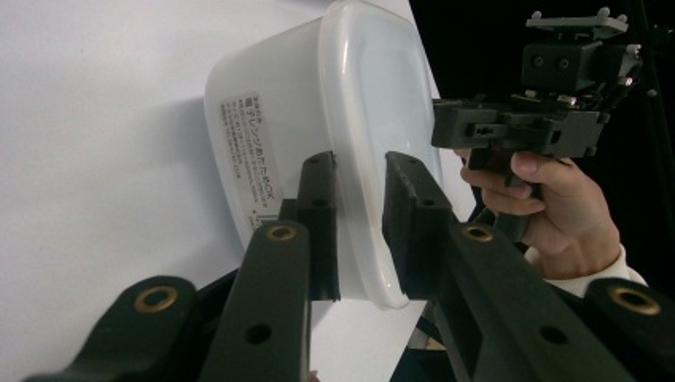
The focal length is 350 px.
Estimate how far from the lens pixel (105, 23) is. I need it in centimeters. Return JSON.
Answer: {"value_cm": 13.1}
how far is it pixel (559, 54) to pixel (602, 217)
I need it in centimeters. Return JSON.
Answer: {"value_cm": 12.6}
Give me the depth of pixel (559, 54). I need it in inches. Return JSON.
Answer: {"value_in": 9.3}
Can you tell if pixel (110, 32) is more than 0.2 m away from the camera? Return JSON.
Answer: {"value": false}
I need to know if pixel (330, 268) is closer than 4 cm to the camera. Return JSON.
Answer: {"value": false}
